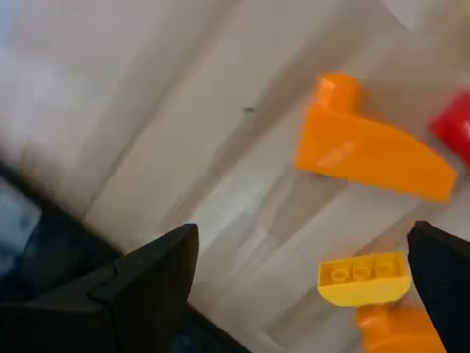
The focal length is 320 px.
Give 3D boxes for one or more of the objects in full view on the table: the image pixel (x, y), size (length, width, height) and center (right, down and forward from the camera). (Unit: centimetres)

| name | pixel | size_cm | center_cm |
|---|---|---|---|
| yellow plastic object | [336, 141] | [9.3, 5.7, 3.2] | [9.0, -2.6, 18.8] |

